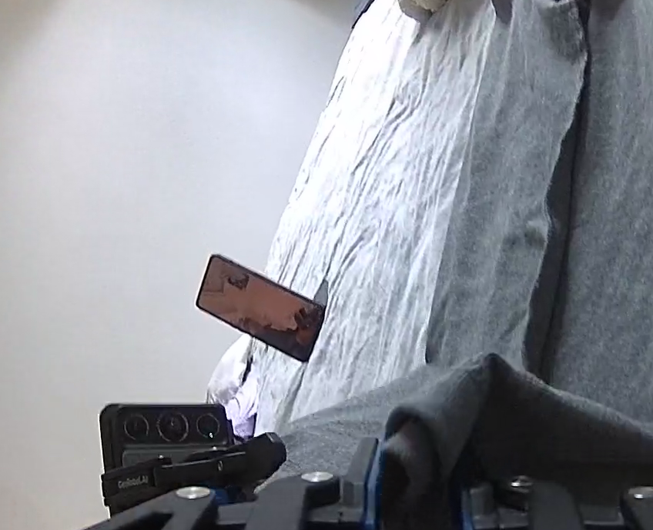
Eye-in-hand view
please estimate depth for pixel (x=651, y=174)
Answer in cm. Format: JSON
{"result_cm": 19}

What is the depth value of pixel (x=191, y=25), in cm? Format: JSON
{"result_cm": 218}

does pixel (x=61, y=143) sit closer to the lens than pixel (x=591, y=28) does
Format: JSON
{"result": false}

how far pixel (x=240, y=0) from pixel (x=651, y=174)
Answer in cm. Format: JSON
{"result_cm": 243}

Are the camera and pixel (x=240, y=0) separated by more than 400 cm? Format: JSON
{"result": false}

camera to pixel (x=90, y=95) distance pls
Answer in cm. Format: JSON
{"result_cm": 198}

